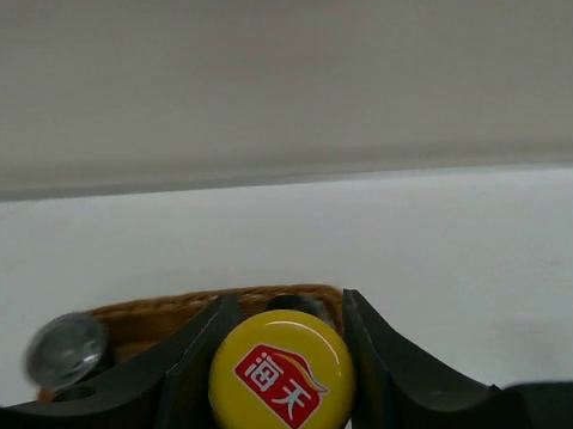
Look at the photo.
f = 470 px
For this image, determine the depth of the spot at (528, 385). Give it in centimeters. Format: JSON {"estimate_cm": 3.3}
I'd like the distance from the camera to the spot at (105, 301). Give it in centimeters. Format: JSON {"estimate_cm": 54.9}
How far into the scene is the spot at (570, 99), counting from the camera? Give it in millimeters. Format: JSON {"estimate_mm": 531}
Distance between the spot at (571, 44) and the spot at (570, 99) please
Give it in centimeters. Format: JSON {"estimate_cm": 7.5}
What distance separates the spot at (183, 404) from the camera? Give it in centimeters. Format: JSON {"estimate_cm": 7.8}
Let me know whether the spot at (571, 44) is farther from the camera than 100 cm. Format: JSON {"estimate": false}
